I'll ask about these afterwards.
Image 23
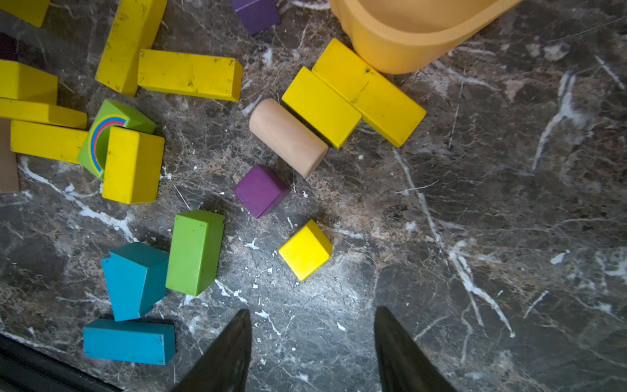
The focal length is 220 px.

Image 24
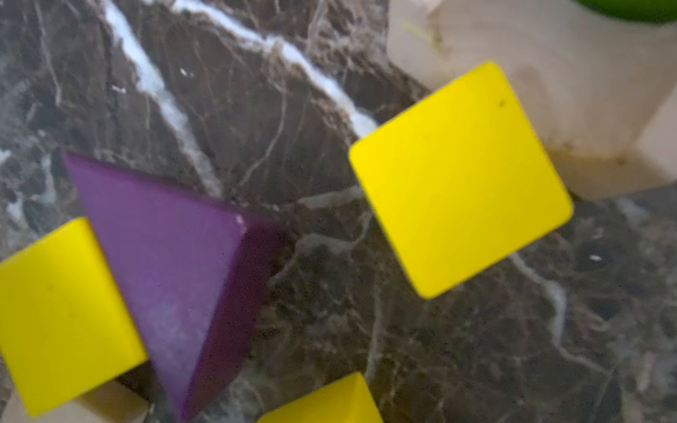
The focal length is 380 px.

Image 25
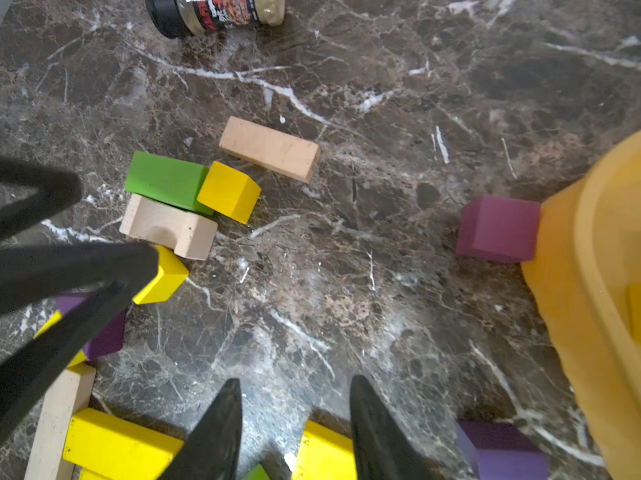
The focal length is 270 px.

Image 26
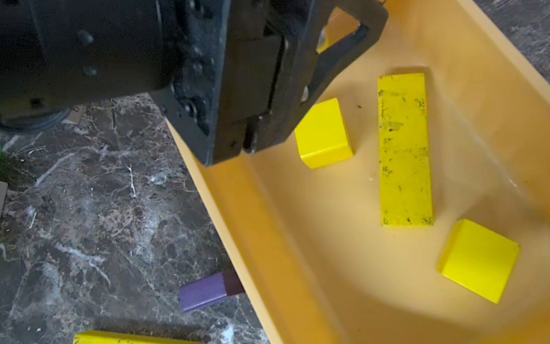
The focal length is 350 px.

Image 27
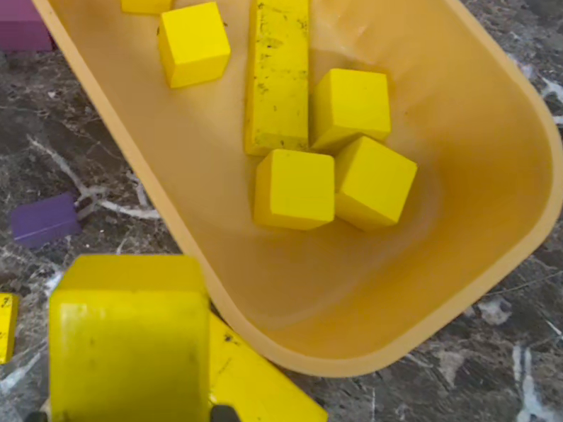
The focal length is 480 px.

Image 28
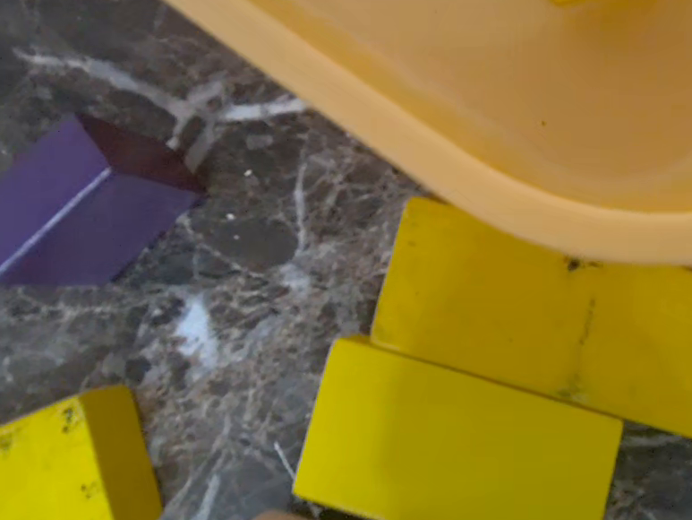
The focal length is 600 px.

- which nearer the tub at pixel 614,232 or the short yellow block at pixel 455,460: tub
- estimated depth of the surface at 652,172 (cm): 11.7
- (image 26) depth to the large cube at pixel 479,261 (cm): 16.6
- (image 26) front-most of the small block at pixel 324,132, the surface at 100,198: small block at pixel 324,132
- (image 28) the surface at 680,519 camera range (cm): 11.7
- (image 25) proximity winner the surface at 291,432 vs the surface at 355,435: surface at 355,435
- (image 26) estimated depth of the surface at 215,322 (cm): 24.2
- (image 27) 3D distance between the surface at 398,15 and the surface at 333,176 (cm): 8.6
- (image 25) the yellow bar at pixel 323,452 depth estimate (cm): 16.7
